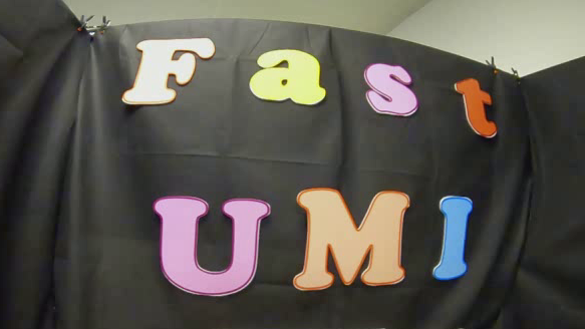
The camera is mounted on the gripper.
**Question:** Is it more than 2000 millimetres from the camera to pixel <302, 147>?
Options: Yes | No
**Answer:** No

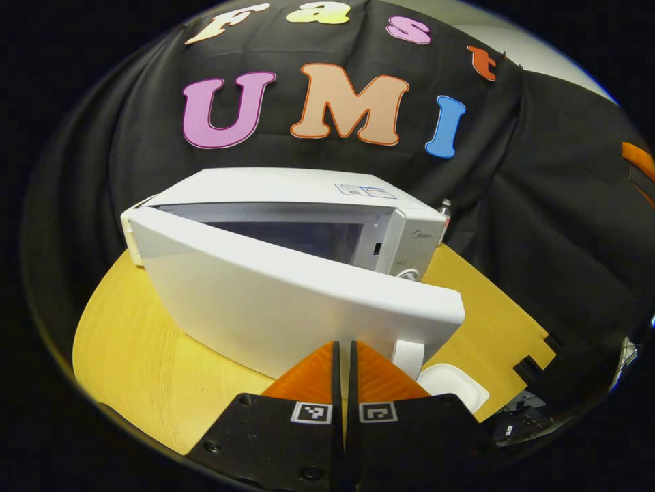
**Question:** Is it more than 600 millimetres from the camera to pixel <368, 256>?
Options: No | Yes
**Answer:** No

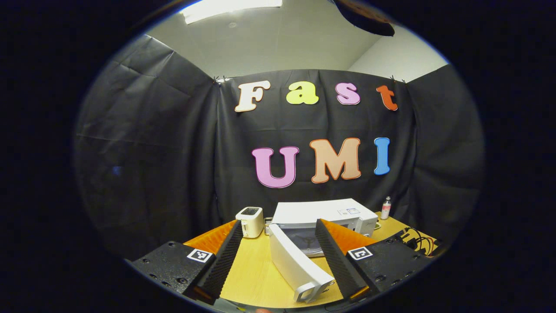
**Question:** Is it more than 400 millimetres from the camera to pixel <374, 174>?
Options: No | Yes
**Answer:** Yes

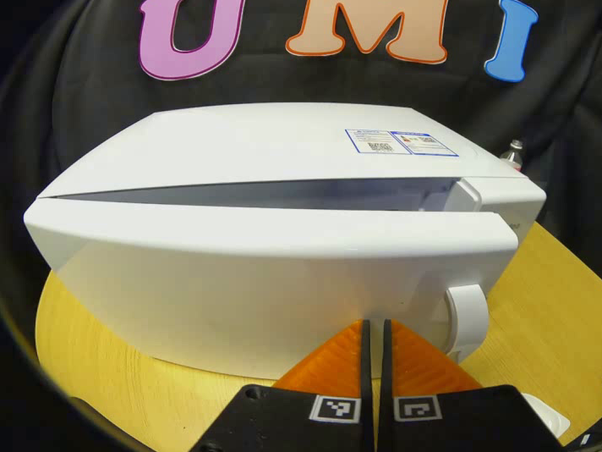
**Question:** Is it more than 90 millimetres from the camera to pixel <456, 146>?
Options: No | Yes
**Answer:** Yes

